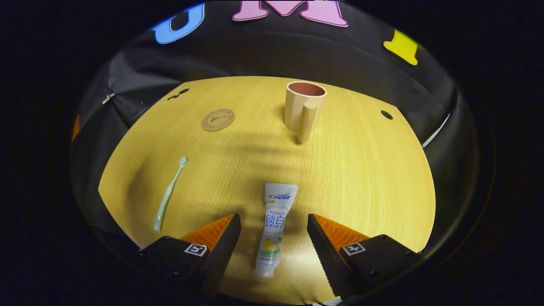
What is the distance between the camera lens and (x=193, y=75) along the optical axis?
0.504 metres

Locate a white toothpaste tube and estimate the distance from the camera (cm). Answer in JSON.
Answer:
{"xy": [273, 228], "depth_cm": 15.3}

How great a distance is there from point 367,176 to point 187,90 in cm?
75.6

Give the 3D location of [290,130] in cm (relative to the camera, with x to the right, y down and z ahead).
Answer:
(3.9, -6.6, 29.2)

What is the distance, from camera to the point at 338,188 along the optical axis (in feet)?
0.685

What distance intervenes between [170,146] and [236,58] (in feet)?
1.473

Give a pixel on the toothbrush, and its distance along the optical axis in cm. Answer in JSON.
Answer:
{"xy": [169, 194], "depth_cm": 19.9}

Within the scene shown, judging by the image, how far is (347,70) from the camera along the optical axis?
351mm

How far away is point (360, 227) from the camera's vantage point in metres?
0.164

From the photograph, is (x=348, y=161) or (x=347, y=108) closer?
(x=348, y=161)

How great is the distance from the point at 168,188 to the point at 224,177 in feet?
0.411

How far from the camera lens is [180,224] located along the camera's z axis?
0.170 m

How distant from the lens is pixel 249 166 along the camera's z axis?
24.0 cm

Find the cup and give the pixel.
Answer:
(302, 109)

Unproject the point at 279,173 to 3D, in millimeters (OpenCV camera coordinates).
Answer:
(11, 33, 231)

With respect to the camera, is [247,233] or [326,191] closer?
[247,233]

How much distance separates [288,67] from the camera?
42.1 cm

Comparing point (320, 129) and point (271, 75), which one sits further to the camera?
point (271, 75)

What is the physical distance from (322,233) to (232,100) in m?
0.433

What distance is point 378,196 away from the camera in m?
0.191

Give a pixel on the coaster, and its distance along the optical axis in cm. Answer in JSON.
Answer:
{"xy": [217, 119], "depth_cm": 32.1}
